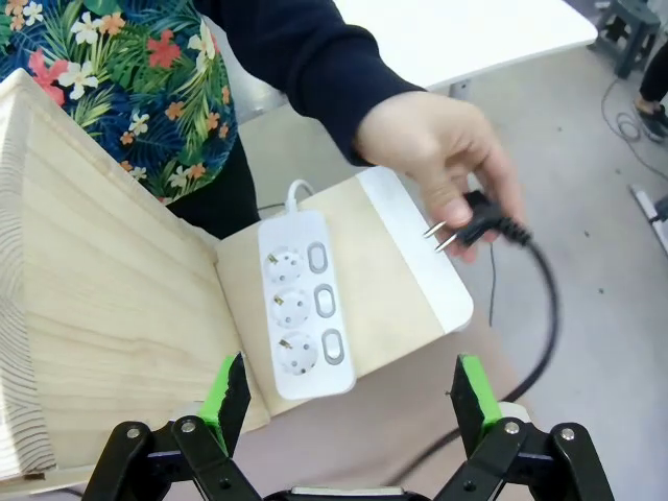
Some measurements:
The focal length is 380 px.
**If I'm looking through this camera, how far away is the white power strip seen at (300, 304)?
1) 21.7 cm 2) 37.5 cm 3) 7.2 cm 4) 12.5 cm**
2) 37.5 cm

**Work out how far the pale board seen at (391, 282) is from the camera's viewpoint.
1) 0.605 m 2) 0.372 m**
2) 0.372 m

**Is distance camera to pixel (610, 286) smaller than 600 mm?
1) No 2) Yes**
1) No

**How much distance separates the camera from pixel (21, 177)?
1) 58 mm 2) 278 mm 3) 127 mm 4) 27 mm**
3) 127 mm

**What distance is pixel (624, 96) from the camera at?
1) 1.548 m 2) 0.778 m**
1) 1.548 m

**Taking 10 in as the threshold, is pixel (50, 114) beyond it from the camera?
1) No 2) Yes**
1) No

